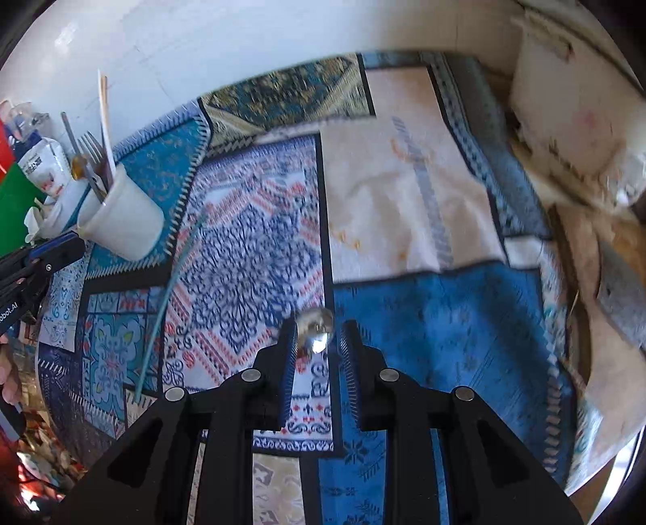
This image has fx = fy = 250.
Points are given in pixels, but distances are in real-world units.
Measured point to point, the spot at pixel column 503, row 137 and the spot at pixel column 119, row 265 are 21.5 inches apart.
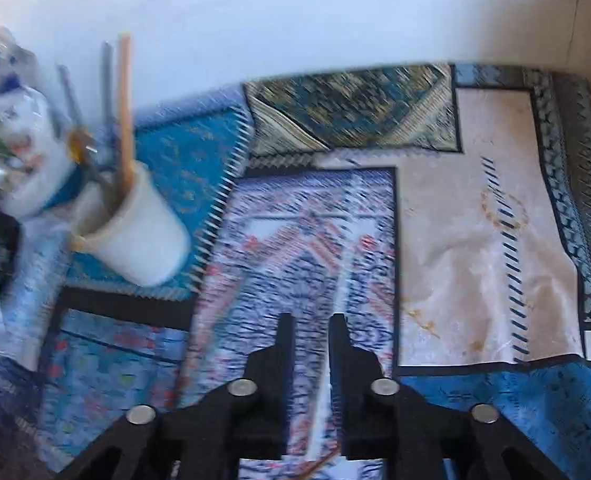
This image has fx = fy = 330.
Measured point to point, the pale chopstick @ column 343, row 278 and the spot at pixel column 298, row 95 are 8.8 inches apart.
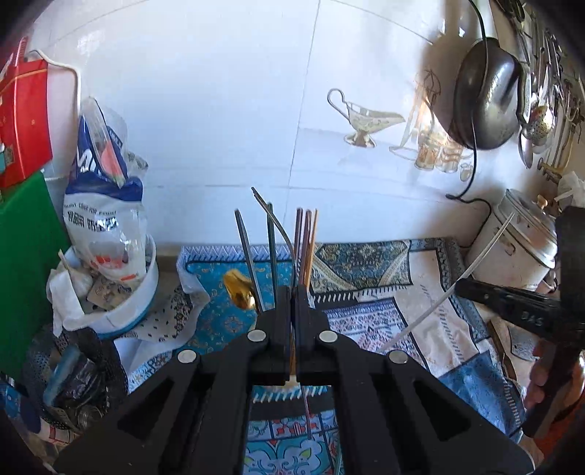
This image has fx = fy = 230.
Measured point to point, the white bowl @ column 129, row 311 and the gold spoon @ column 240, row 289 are 6.3 inches apart.
